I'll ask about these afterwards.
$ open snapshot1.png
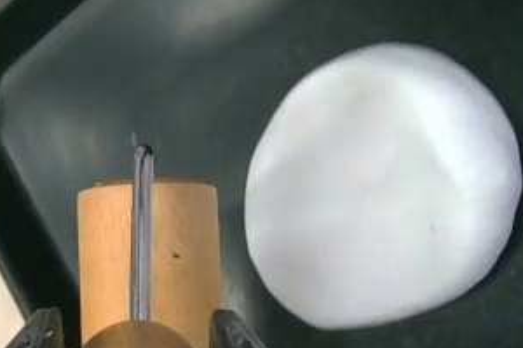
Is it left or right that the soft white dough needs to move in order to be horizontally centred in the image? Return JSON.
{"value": "left"}
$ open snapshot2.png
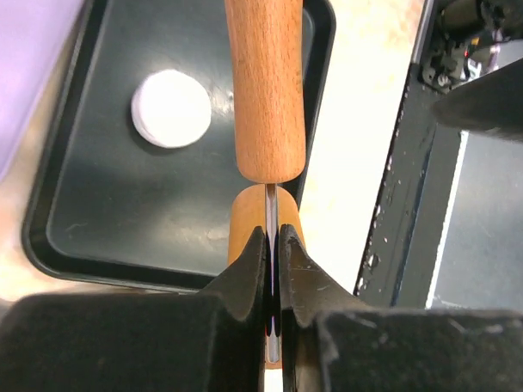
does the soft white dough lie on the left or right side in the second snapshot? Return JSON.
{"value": "left"}
